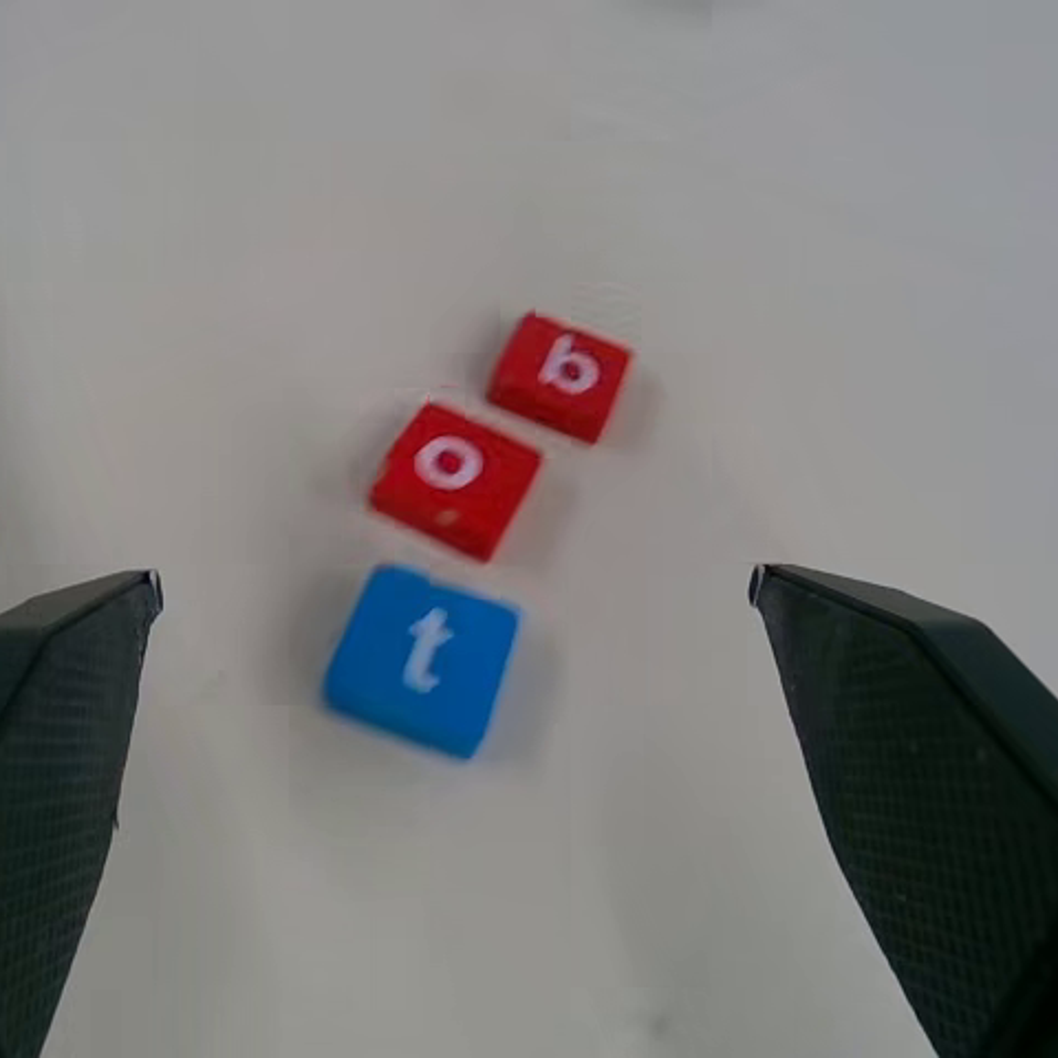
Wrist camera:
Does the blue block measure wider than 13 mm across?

Yes.

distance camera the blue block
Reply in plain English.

That's 163 mm.

